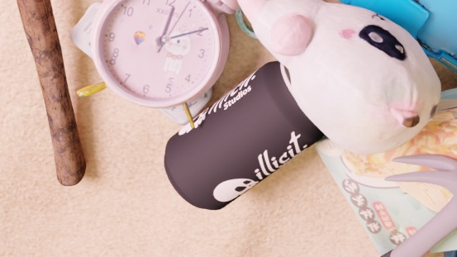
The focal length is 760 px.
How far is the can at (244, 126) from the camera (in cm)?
66.6
